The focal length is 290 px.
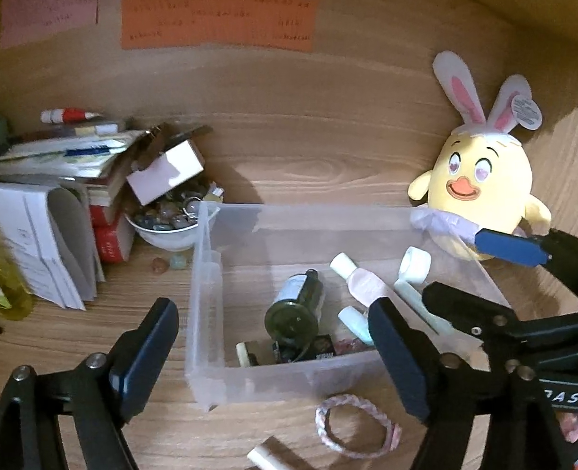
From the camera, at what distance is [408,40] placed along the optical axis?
279 millimetres

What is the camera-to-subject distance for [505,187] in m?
0.270

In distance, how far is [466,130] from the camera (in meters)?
0.308

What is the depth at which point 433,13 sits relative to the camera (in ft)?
0.831

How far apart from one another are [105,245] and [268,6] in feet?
0.981

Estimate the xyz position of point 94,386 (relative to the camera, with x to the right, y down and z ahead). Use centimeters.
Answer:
(-5.4, 4.3, 5.9)

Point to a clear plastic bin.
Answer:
[203,298]

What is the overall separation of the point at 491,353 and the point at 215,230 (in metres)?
0.243

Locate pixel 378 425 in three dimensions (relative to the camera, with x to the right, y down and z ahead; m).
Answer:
(0.073, 0.152, 0.186)

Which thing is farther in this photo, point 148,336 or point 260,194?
point 260,194

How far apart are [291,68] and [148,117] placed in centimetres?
17.0

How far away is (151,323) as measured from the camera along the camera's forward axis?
9.2 cm

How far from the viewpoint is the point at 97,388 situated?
5.9 cm

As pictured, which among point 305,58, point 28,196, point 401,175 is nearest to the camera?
point 28,196

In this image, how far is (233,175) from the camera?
1.157 ft

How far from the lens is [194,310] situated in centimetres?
16.5

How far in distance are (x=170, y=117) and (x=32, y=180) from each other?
173 millimetres

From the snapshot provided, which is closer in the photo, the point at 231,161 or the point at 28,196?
the point at 28,196
